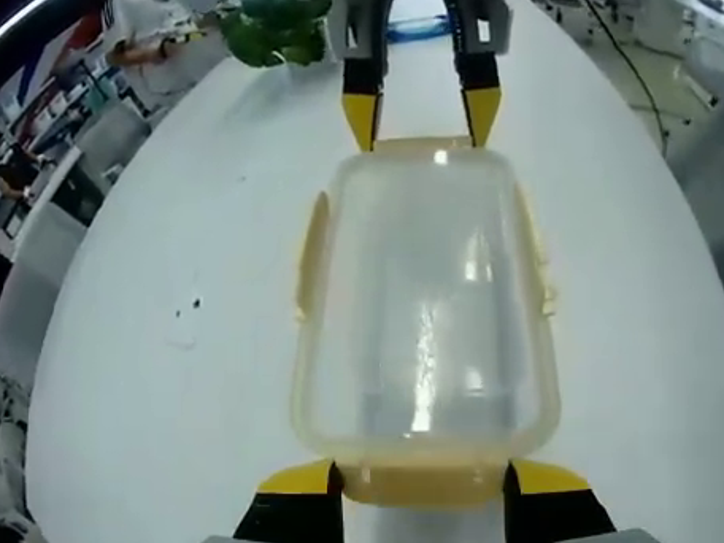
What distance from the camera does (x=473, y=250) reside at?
200mm

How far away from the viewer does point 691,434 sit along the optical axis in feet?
0.485

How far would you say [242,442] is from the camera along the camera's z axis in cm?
27.0

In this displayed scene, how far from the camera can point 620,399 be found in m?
0.191

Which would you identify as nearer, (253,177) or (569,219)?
(569,219)

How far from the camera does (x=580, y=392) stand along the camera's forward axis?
0.206 m

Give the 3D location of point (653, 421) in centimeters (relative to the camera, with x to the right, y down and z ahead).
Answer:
(22.5, 11.5, 17.0)

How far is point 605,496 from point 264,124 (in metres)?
0.708

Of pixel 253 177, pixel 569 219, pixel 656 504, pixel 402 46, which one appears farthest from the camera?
pixel 402 46

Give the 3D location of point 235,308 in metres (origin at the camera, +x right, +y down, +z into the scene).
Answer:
(-0.140, 0.038, 0.352)

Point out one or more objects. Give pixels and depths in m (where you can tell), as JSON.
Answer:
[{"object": "green plant", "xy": [275, 16]}, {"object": "white table", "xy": [172, 400], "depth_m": 0.318}, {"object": "yellow latch", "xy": [423, 483], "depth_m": 0.100}, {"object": "clear plastic food container", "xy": [426, 319]}, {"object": "long side latches", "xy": [311, 256]}]

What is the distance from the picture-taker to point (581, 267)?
0.850 ft

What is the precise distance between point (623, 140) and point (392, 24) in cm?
61.4

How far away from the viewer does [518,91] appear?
1.417 ft

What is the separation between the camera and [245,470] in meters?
0.254

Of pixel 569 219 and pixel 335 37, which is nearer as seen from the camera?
pixel 335 37

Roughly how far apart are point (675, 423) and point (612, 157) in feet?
1.043

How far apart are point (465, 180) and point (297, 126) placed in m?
0.407
